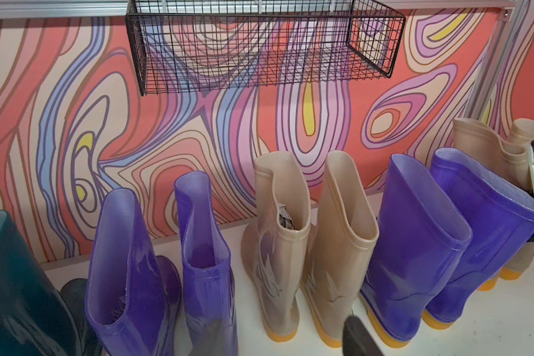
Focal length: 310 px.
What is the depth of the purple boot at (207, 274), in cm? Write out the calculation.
True size: about 4.9 cm
Edge pixels: (182, 277), (231, 273)
Size in the image = sqrt((231 - 182)^2 + (277 - 273)^2) = 49 px
Depth = focal length * true size / size in the image = 310 * 4.9 / 49 = 31.0 cm
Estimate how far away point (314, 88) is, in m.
0.675
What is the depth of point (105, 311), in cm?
28.5
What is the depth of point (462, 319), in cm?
56.7
